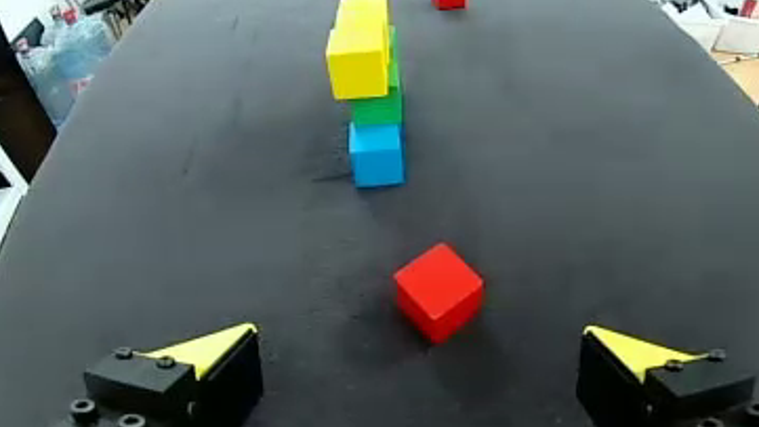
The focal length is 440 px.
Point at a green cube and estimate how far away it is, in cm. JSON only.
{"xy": [366, 110], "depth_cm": 26.3}
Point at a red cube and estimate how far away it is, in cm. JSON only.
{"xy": [442, 289], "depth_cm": 19.4}
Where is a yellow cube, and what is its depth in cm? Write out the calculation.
Position in the image: (358, 62)
Endpoints: (353, 25), (359, 97)
Span in pixels = √((359 − 353)² + (97 − 25)²) = 72 px
True span ≈ 4.1 cm
Distance from the camera = focal length × true span ÷ span in pixels = 440 × 4.1 ÷ 72 = 25.1 cm
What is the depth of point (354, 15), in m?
0.256
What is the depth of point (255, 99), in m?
0.351
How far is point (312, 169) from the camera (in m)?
0.291
